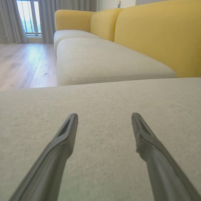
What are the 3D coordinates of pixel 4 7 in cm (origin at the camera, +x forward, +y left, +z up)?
(277.9, 194.2, 188.4)

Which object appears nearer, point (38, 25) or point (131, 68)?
point (131, 68)

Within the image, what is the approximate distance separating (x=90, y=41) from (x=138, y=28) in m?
0.391

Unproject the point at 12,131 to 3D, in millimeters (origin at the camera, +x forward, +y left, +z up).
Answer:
(183, 119, -42)

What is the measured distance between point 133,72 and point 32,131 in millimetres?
488

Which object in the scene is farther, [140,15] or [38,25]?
[38,25]

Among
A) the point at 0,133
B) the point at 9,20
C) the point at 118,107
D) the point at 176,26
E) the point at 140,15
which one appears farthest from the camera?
the point at 9,20

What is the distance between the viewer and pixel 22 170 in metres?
0.136

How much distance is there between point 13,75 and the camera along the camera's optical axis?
4.579 ft

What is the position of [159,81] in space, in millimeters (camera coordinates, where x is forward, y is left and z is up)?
(410, -178, 59)

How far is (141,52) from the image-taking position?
1.024 m

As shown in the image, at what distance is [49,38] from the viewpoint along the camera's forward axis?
3.245 m

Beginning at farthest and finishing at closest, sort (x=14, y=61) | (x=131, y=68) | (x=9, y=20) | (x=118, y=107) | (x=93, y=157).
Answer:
(x=9, y=20), (x=14, y=61), (x=131, y=68), (x=118, y=107), (x=93, y=157)

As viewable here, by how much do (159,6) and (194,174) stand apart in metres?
1.007

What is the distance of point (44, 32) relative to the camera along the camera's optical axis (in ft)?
10.365

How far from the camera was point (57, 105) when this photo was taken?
245 millimetres

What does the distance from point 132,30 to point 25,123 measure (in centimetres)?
118.6

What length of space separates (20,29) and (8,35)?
0.937ft

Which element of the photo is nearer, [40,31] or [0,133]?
[0,133]

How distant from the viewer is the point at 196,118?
0.741 feet

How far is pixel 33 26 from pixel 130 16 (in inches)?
112.88

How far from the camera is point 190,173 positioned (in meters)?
0.141

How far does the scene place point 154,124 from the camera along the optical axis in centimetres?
20.6
